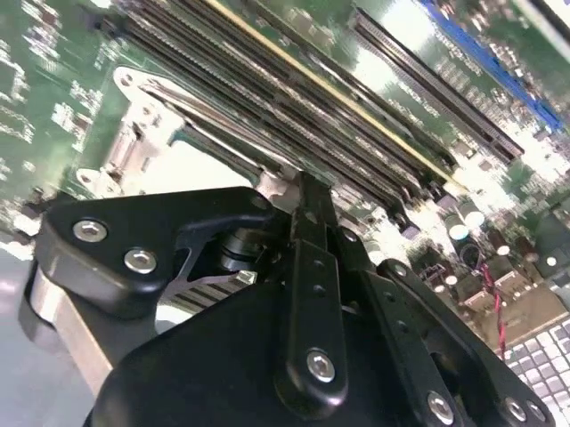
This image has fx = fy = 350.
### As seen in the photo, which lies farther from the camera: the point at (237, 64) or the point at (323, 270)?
Looks like the point at (237, 64).

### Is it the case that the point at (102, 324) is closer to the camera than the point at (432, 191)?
yes

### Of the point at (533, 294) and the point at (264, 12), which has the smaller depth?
The point at (264, 12) is the nearer one.

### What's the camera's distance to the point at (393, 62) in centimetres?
It's roughly 12.8 cm from the lens.

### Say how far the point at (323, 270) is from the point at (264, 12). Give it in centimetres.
Somewhere around 9.5 cm.

